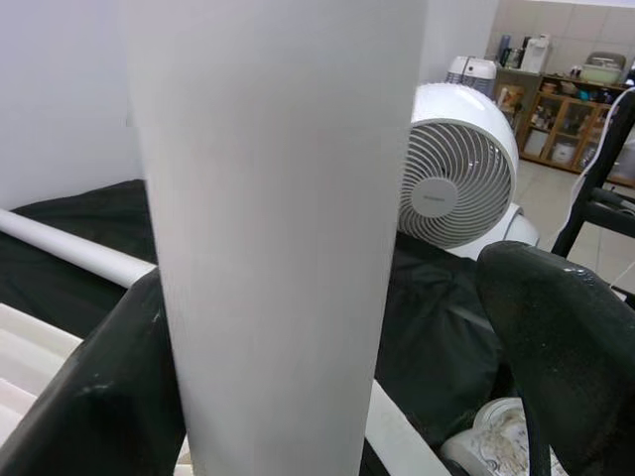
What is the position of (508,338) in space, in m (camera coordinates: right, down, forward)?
(0.038, 0.021, 0.083)

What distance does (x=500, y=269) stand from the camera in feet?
0.29

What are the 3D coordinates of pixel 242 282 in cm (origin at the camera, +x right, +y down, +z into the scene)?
(-1.1, 0.6, 5.7)

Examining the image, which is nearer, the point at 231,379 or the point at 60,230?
the point at 231,379

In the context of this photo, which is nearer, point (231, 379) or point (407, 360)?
point (231, 379)

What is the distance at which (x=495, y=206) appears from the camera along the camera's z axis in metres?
0.70

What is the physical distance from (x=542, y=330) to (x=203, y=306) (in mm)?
59

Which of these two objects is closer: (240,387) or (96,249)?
(240,387)

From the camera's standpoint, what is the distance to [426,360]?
1.457 ft

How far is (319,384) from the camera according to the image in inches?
2.44

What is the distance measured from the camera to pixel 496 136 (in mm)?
655

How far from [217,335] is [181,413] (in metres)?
0.02

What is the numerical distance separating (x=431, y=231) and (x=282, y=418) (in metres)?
0.71

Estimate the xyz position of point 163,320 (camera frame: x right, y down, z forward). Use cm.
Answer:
(-2.5, 1.3, 6.4)

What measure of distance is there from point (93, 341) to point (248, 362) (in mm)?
24

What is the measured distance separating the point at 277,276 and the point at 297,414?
0.02 metres

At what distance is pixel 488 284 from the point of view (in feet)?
0.30

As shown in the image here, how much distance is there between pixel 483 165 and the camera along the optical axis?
2.205 ft

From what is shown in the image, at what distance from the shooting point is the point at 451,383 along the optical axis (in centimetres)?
42.6

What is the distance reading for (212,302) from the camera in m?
0.06

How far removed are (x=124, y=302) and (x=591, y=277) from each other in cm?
8.1
